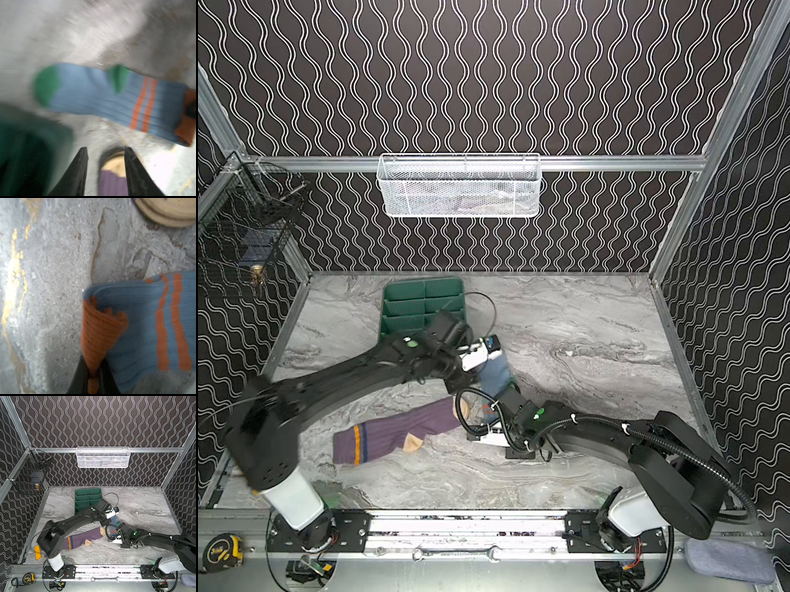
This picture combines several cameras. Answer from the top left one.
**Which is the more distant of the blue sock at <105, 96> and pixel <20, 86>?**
Pixel <20, 86>, it's more distant.

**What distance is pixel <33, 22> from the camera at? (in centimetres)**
Estimated at 26.3 centimetres.

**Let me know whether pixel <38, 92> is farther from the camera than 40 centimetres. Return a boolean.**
false

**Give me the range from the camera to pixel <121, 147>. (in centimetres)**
20.7 centimetres.

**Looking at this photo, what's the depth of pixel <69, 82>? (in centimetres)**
Around 23.5 centimetres.

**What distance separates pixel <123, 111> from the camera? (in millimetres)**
210 millimetres.

